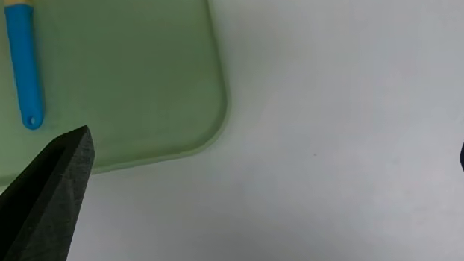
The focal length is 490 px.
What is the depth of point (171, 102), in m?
0.314
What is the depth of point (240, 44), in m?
0.305
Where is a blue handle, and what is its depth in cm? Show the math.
Location: (19, 11)
Opposite edges: (18, 3), (32, 129)
Apparent span = sqrt((32 - 18)**2 + (129 - 3)**2) = 127 px
Physical span ~ 7.8 cm
Distance = focal length * physical span / apparent span = 490 * 7.8 / 127 = 30.1 cm
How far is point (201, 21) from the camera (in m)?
0.302
